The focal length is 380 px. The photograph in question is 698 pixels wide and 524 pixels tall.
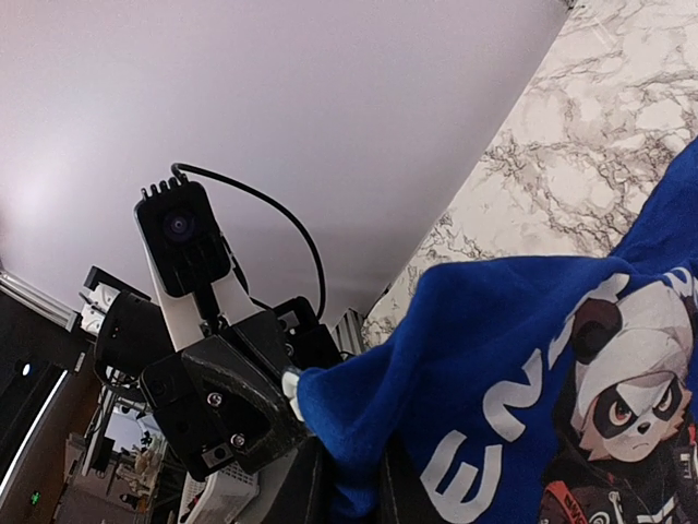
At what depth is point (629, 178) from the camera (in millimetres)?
268

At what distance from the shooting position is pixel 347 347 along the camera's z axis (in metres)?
0.633

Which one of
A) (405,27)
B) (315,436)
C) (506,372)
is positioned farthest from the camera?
(405,27)

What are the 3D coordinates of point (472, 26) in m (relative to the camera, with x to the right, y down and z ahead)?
(0.218, -0.383, 0.513)

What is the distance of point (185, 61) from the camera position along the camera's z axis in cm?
48.5

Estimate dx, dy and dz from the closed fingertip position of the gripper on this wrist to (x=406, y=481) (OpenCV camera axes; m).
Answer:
(0.012, -0.006, -0.026)

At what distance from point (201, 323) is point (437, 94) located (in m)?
0.529

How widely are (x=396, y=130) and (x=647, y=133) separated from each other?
38.2 centimetres

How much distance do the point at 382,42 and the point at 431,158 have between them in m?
0.207

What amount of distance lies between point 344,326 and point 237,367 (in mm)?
560

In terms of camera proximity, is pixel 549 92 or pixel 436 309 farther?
pixel 549 92

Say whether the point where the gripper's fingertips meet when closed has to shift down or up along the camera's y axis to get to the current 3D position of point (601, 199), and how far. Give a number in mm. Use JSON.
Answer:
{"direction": "up", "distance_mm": 108}

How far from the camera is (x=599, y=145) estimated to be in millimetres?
315

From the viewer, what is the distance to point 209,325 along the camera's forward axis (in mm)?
186

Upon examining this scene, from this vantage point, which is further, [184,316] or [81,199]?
[81,199]

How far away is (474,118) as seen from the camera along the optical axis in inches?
22.71

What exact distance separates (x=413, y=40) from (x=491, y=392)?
1.865 ft

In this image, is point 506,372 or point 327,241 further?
point 327,241

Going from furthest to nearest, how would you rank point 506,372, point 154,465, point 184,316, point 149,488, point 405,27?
point 154,465, point 149,488, point 405,27, point 184,316, point 506,372

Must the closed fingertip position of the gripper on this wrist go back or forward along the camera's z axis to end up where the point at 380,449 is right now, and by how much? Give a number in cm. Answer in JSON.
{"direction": "back", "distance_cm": 1.7}

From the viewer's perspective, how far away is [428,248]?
54.8 cm

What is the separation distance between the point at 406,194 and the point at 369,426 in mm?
570

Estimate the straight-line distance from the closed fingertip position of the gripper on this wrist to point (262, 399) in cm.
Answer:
3.3

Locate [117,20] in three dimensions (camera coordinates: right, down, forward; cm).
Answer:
(-35.0, -37.4, 43.5)

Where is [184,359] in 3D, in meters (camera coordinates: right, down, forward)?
(-0.069, 0.044, 0.153)

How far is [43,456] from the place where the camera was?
263.2cm

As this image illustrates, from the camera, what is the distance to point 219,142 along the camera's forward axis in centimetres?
54.7
